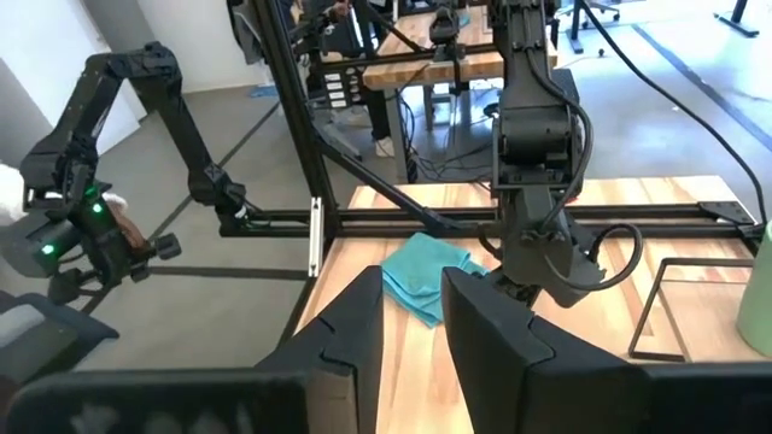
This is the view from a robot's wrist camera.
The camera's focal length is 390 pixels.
How much space is there between your fingertips and the green cup in mm? A rough figure will do. Reply in plain English. The separation between the fingertips and the green cup measures 417 millimetres.
